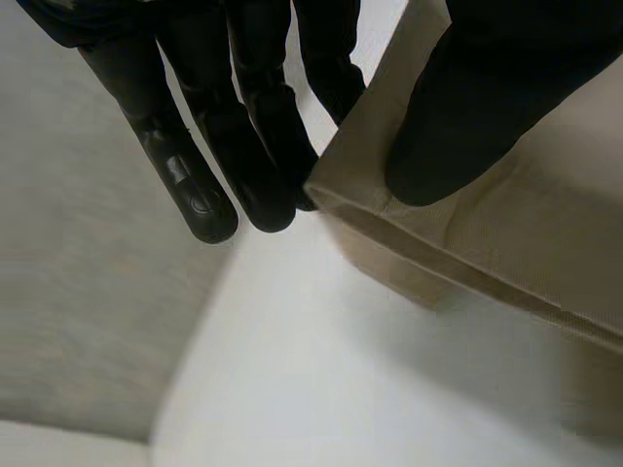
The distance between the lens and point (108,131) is 22.2 in.
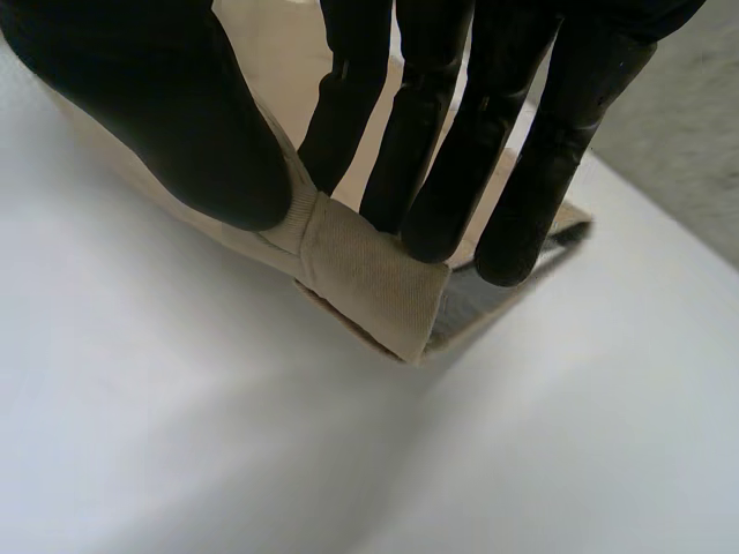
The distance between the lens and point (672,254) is 19.8 in.
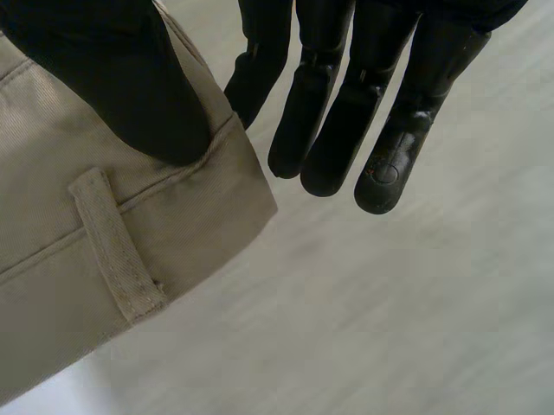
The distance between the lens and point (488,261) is 19.8 in.
